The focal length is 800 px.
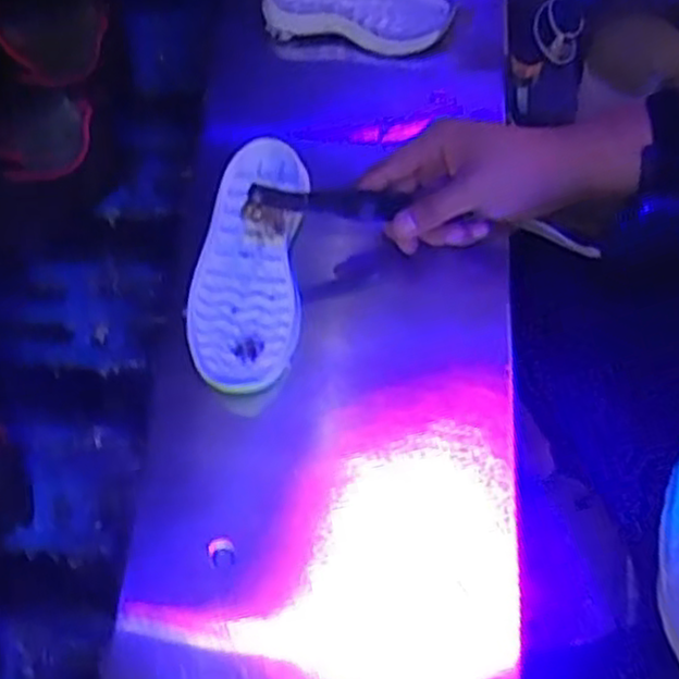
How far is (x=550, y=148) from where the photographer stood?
1.797ft

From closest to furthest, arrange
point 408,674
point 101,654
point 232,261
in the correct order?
1. point 101,654
2. point 232,261
3. point 408,674

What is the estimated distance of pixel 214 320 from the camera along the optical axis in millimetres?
570

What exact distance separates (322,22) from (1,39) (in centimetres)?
26.8

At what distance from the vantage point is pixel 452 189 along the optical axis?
1.769 feet

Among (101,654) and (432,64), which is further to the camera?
(432,64)

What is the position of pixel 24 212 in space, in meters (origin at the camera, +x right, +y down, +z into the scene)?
(-0.268, -0.108, 0.650)

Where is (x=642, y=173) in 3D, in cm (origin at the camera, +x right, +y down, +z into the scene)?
(19.1, -10.6, 53.6)

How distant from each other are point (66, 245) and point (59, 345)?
0.315 ft

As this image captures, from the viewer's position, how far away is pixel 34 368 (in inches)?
24.07

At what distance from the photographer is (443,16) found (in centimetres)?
68.2

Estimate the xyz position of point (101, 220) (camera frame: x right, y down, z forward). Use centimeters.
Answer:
(-20.6, -10.4, 67.0)

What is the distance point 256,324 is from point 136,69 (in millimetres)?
297

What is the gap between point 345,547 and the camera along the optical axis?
2.910 ft

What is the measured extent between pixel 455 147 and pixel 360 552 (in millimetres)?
477

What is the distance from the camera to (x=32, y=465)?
57.3 centimetres

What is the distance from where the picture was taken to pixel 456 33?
67.9cm

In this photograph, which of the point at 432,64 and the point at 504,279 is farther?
the point at 432,64

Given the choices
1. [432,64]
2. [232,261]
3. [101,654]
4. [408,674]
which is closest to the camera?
[101,654]

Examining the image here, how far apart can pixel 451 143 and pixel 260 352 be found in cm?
19.1

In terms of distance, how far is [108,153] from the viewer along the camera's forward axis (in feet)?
2.211

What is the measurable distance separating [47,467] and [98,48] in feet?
1.187

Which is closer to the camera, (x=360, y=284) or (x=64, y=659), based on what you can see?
(x=64, y=659)
